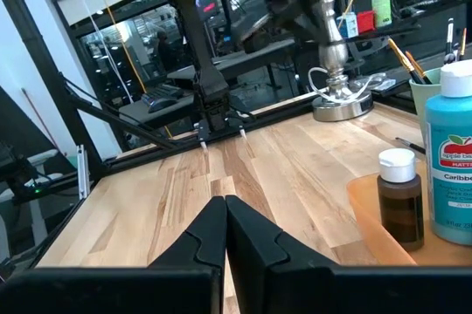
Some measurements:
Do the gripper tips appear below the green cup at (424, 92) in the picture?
Yes

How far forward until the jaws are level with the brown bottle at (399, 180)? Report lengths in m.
0.128 metres

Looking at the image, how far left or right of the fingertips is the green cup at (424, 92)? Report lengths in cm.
27.5 centimetres right

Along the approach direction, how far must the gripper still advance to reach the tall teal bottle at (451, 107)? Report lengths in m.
0.122 metres

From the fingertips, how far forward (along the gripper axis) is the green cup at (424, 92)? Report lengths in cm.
27.3 centimetres

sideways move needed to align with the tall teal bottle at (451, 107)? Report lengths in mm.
182 millimetres right

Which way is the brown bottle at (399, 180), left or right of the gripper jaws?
Right

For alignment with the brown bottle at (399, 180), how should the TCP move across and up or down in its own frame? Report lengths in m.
0.162 metres right; 0.050 metres down

